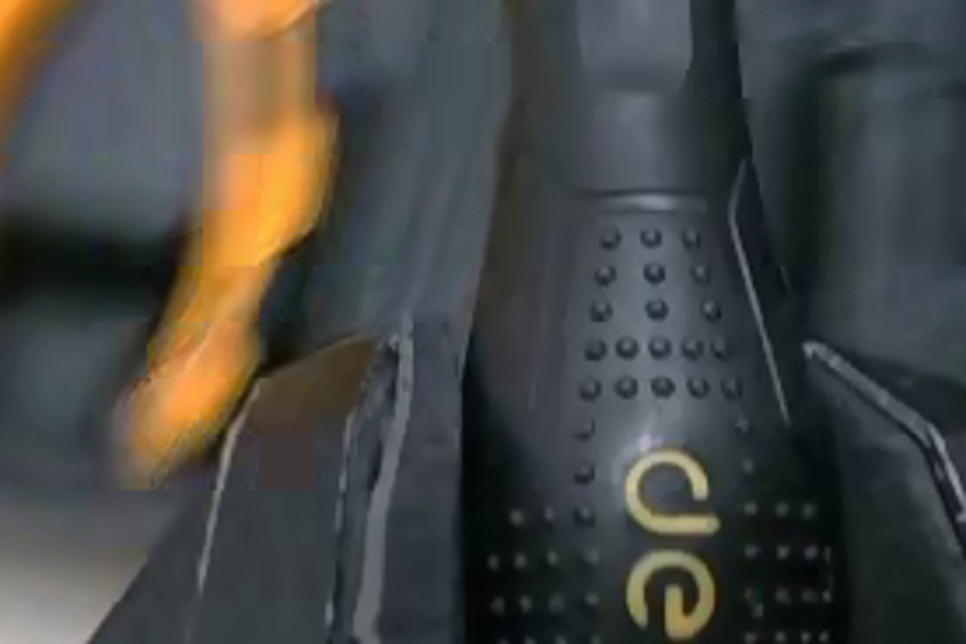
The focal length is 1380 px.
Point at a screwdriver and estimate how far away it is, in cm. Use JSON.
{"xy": [652, 572], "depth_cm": 7.3}
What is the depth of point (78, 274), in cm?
15.4
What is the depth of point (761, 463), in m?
0.076
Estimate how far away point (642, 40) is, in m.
0.085
